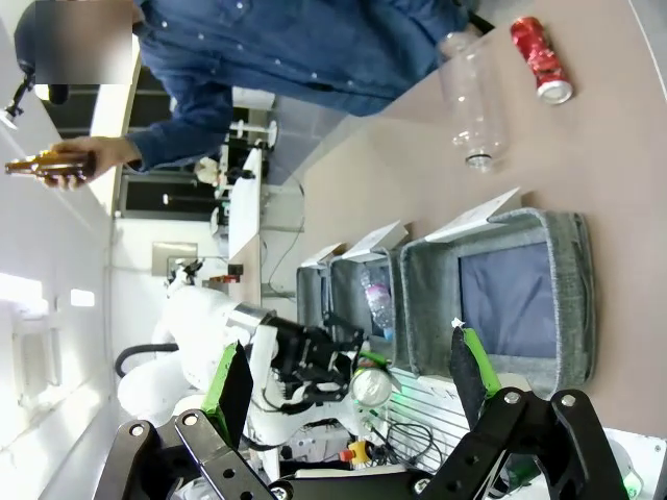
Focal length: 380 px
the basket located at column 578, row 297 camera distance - 34.0 cm
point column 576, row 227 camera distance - 35.7 cm
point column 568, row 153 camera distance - 38.1 cm
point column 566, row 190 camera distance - 39.0 cm
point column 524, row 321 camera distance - 44.6 cm
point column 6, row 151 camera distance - 215.1 cm
